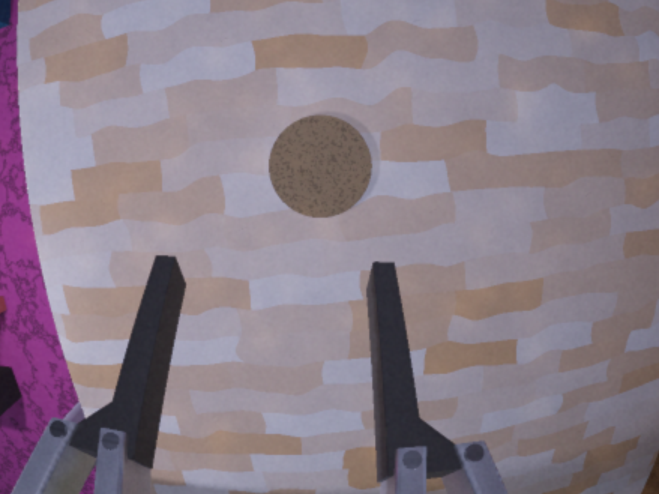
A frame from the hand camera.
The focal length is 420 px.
Say how far the coaster seen at (320, 165) is from the surface at (246, 319). I need it in centimeters. Answer in JSON.
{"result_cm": 17.5}

Determine whether the coaster seen at (320, 165) is positioned at a distance of less than 20 cm from the camera. Answer in JSON.
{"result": false}

Range to the surface at (162, 209) (centimeters)? Answer in JSON.
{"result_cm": 39.9}

In this photo, does the surface at (281, 51) lie less than 10 cm from the point the shot was taken from? Answer in JSON.
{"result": false}

Distance from the surface at (578, 188) to the surface at (221, 140) (centimeters)? Answer in JSON.
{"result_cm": 38.0}

How much distance separates the camera from the surface at (497, 75) (centimeters)? Answer in JSON.
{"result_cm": 37.2}

how far is it the surface at (105, 290) to the surface at (497, 75)
I need it in centimeters. Answer in JSON.
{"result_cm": 47.4}

What's the length of the vector from the surface at (162, 209) to the surface at (281, 51) (centimeters)? Answer in JSON.
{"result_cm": 19.5}

